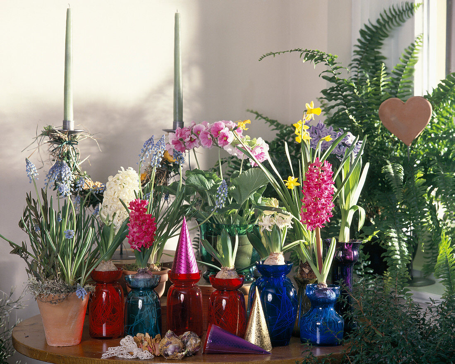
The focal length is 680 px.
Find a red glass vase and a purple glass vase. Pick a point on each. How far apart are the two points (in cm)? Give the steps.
Red glass vase: at (106, 306), depth ≈ 141.7 cm
Purple glass vase: at (345, 277), depth ≈ 144.7 cm
Offset across the image ≈ 50.4 cm
Depth offset = 144.7 − 141.7 = 3.0 cm
Total distance = √(offset across the image² + depth offset²) = √(50.4² + 3.0²) = 50.5 cm
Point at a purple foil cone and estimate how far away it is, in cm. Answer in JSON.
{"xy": [228, 343], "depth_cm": 134.0}
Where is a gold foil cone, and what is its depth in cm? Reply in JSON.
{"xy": [258, 326], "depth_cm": 135.8}
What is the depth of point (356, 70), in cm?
198.6
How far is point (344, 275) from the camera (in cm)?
144.7
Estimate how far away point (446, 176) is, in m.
1.58
